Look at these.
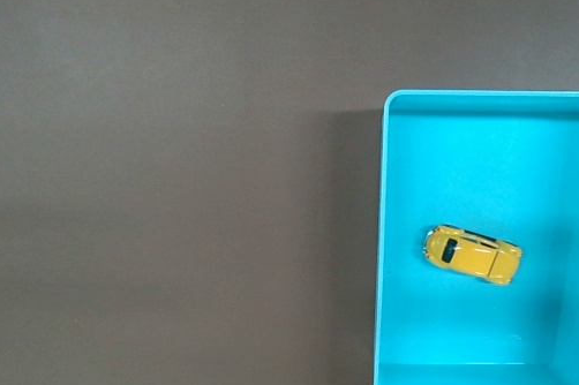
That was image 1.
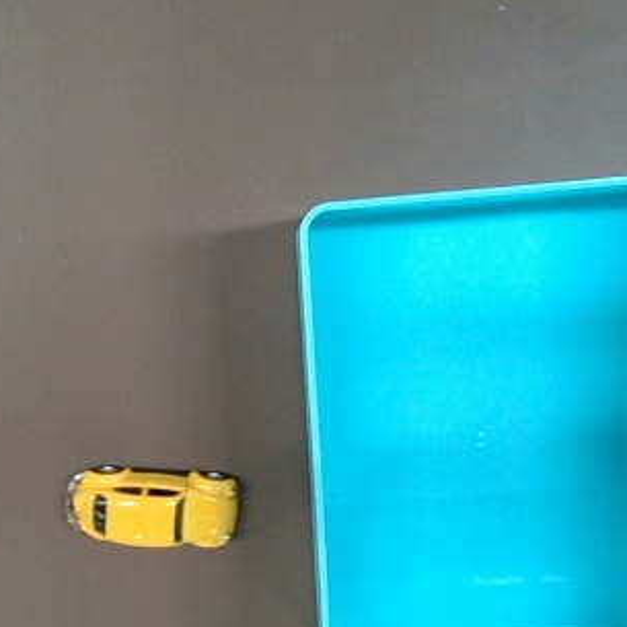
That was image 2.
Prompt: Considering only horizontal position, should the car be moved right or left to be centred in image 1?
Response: left

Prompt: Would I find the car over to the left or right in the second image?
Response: left

